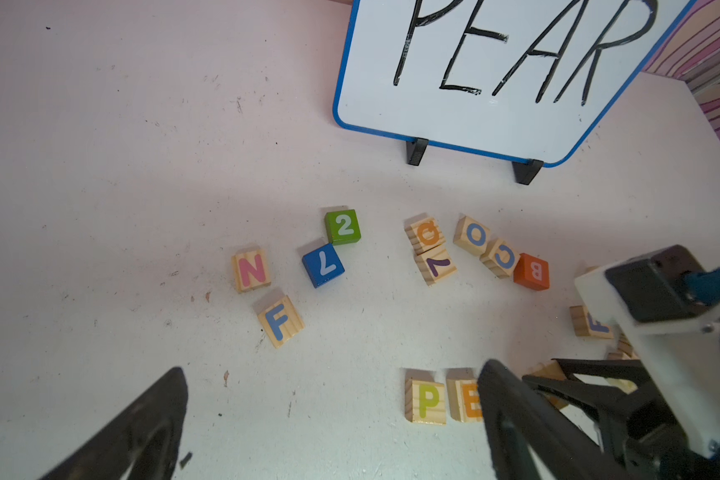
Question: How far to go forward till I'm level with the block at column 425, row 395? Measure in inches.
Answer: Roughly 3.4 inches.

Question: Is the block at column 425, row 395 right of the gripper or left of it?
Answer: Right.

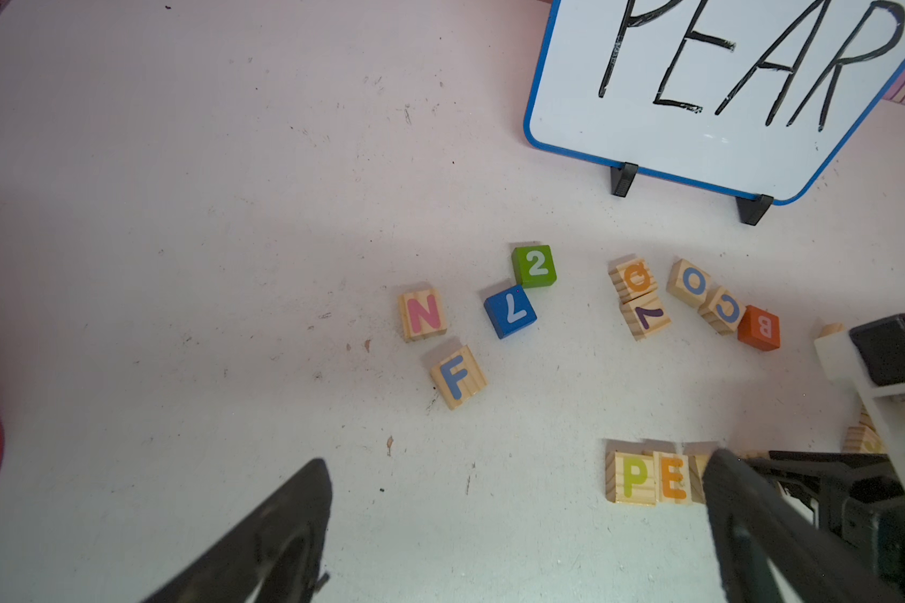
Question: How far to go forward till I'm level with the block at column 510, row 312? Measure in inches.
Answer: Roughly 6.5 inches.

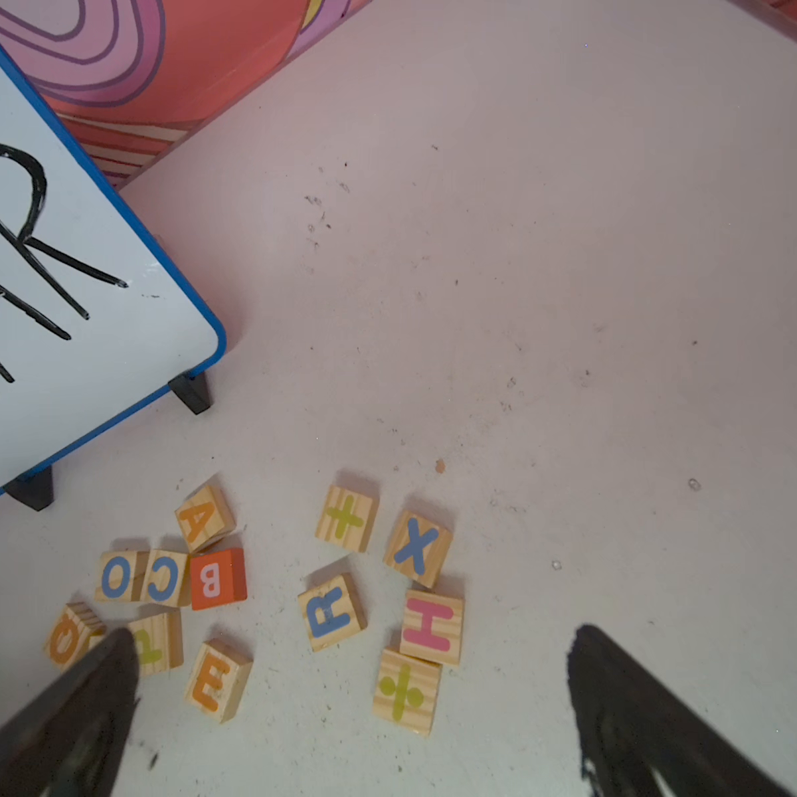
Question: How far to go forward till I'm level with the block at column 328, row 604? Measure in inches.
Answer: Roughly 4.6 inches.

